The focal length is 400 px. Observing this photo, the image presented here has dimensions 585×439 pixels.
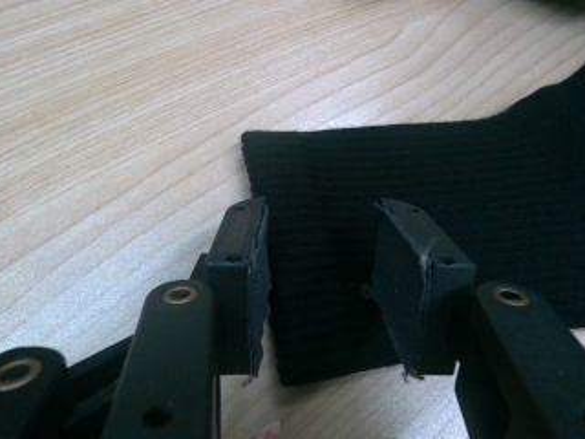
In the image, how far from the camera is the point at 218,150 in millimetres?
128

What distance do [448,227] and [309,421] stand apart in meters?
0.06

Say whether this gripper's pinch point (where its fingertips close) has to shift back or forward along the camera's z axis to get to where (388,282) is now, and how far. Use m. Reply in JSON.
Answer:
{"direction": "back", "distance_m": 0.027}

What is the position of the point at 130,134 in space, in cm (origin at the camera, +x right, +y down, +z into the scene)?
(-5.3, -2.8, 12.8)

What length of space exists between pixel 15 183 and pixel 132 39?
6.8 cm

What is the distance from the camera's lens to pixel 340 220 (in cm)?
10.6

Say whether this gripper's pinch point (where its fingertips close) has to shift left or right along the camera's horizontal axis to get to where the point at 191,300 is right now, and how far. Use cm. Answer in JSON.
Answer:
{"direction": "left", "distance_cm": 2.5}

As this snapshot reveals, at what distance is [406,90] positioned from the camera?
147 millimetres

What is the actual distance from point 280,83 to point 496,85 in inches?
3.24

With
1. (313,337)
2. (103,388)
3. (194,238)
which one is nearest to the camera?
(103,388)

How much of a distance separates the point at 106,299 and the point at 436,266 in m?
0.08

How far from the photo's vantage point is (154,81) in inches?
5.46

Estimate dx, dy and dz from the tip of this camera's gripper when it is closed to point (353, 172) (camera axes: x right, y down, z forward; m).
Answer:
(0.009, -0.020, 0.001)

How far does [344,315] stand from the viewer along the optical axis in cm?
9.4

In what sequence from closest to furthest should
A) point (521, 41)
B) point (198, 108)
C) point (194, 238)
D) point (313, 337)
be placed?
point (313, 337) < point (194, 238) < point (198, 108) < point (521, 41)

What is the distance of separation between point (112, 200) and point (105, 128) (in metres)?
0.03

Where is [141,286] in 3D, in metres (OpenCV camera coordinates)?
(-0.041, 0.018, 0.107)

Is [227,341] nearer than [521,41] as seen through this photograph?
Yes

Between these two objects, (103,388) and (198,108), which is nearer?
(103,388)

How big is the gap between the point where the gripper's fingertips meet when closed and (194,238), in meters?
0.04

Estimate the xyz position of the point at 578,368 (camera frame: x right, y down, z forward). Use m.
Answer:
(0.037, 0.019, 0.051)

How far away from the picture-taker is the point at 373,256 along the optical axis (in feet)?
0.33

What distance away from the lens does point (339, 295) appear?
0.10 meters

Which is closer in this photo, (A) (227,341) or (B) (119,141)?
(A) (227,341)

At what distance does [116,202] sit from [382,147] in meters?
0.08

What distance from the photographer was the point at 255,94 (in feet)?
0.46

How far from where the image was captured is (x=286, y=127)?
135 millimetres
